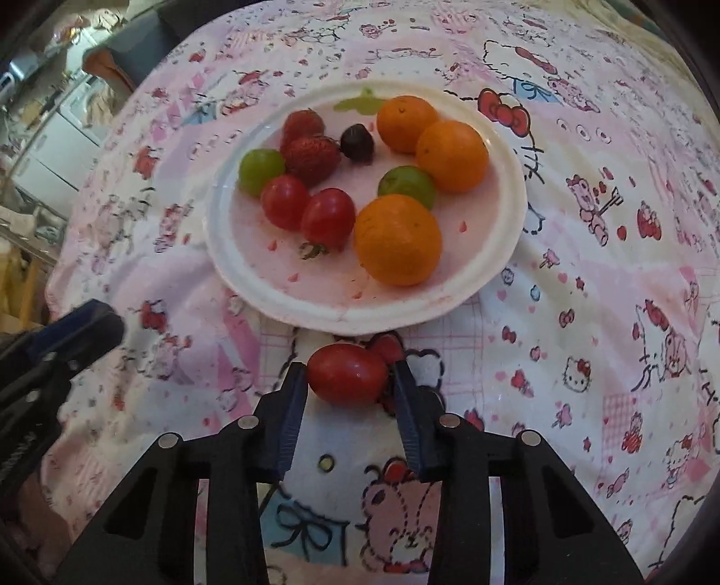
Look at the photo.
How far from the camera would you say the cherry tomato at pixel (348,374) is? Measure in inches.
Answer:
~4.4 inches
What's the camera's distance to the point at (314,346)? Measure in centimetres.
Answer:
~14.2 centimetres
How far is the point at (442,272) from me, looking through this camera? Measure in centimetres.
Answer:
~13.4 centimetres
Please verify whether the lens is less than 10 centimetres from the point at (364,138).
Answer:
no
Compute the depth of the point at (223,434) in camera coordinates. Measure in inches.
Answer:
~2.8 inches
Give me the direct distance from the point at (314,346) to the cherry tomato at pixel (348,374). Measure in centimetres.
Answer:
~3.5 centimetres
